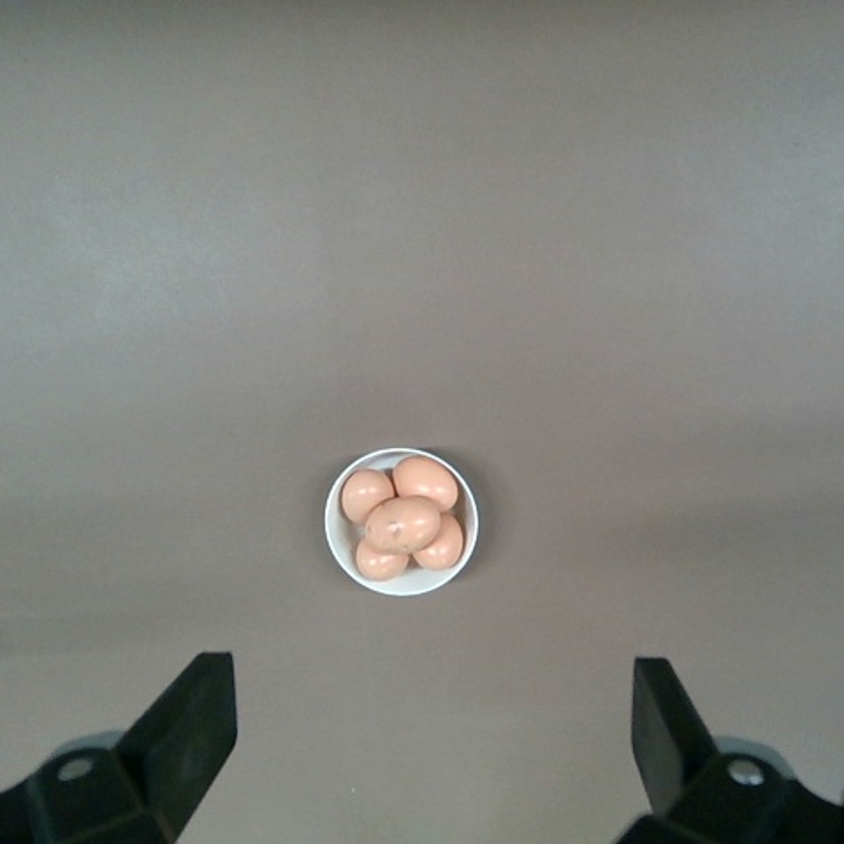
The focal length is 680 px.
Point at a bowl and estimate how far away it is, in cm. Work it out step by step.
Location: (415, 581)
Edge pixels: (326, 522), (477, 522)
Span in the image = 477 - 326 = 151 px
Real span ≈ 11.7 cm
Depth = focal length × real span / span in the image = 680 × 11.7 / 151 = 52.7 cm
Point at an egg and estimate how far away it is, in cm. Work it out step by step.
Location: (403, 526)
Edge pixels: (366, 524), (438, 524)
Span in the image = 438 - 366 = 72 px
Real span ≈ 5.4 cm
Depth = focal length × real span / span in the image = 680 × 5.4 / 72 = 51.0 cm
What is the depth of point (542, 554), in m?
0.572
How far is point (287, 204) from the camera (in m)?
0.528
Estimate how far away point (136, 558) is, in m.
0.574
